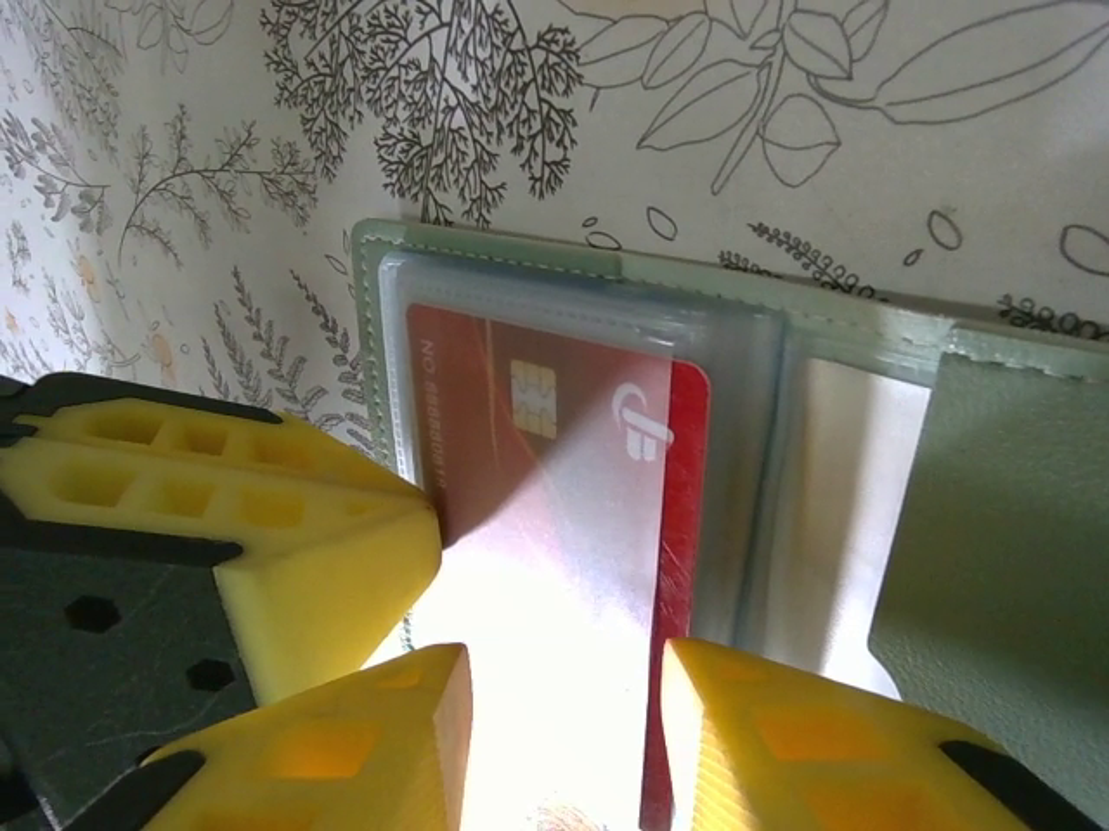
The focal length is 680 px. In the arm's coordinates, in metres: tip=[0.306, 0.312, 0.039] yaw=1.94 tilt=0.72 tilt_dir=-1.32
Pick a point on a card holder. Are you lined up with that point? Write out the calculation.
Card holder: at (988, 627)
Where the gripper would land if it went straight down: (621, 626)
Error right in the picture ≈ 0.044 m
Error up in the picture ≈ 0.016 m
Picture right, in the arm's axes = (cos(yaw), sin(yaw)) = (cos(1.94), sin(1.94)) = (-0.361, 0.933)
Picture up, in the arm's axes = (-sin(yaw), cos(yaw)) = (-0.933, -0.361)
Move = error right * picture right + error up * picture up = 0.044 * (-0.361, 0.933) + 0.016 * (-0.933, -0.361) = (-0.031, 0.035) m
Goal = tip + move = (0.306, 0.312) + (-0.031, 0.035) = (0.275, 0.347) m
Distance to move = sqrt((-0.031)^2 + 0.035^2) = 0.047 m
Lined up (within 0.02 m)? 0.047 >= 0.02, so no
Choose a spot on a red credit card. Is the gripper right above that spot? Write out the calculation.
Red credit card: at (564, 442)
Where the gripper would land if it went straight down: (621, 626)
Error right in the picture ≈ -0.009 m
Error up in the picture ≈ 0.028 m
Picture right, in the arm's axes = (cos(yaw), sin(yaw)) = (cos(1.94), sin(1.94)) = (-0.361, 0.933)
Picture up, in the arm's axes = (-sin(yaw), cos(yaw)) = (-0.933, -0.361)
Move = error right * picture right + error up * picture up = -0.009 * (-0.361, 0.933) + 0.028 * (-0.933, -0.361) = (-0.023, -0.019) m
Goal = tip + move = (0.306, 0.312) + (-0.023, -0.019) = (0.283, 0.293) m
Distance to move = sqrt((-0.023)^2 + (-0.019)^2) = 0.030 m
Lined up (within 0.02 m)? 0.030 >= 0.02, so no
